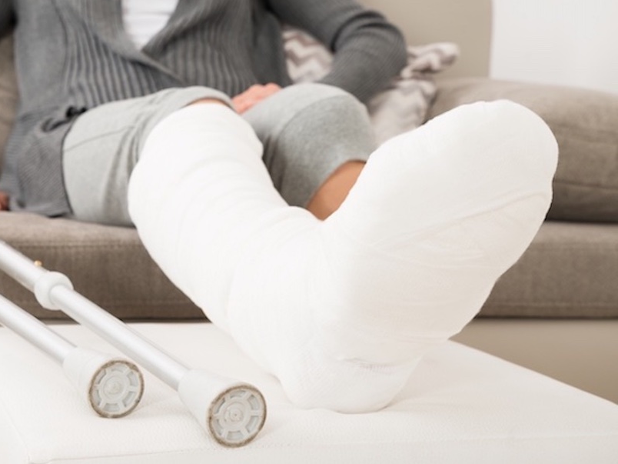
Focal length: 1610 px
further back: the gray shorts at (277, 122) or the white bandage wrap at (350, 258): the gray shorts
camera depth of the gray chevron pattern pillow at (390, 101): 2482 mm
